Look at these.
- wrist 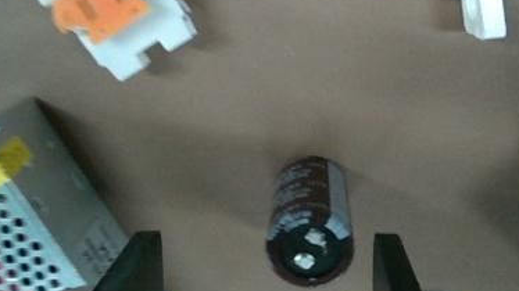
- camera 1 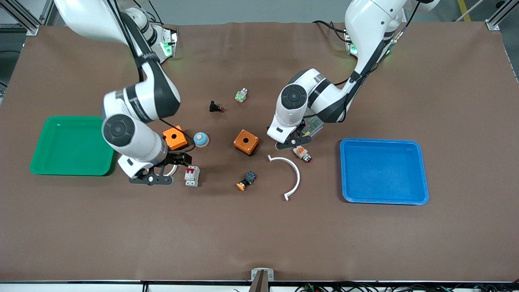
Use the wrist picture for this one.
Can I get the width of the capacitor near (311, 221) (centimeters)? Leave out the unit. 2.7
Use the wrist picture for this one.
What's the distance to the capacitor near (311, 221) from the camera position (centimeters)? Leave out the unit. 17.4
